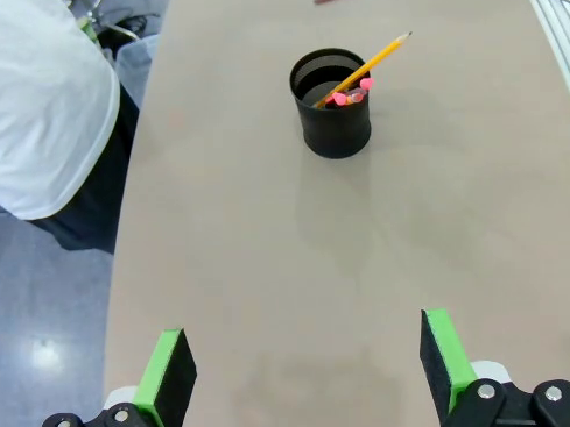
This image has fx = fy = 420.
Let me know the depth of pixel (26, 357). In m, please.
approximately 1.536 m
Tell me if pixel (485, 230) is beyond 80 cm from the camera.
no
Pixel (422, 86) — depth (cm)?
approximately 50.5 cm
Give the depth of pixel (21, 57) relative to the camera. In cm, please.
approximately 46.6 cm
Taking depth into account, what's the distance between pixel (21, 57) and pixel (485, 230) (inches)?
approximately 24.4 in
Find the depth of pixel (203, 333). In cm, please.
approximately 44.8 cm
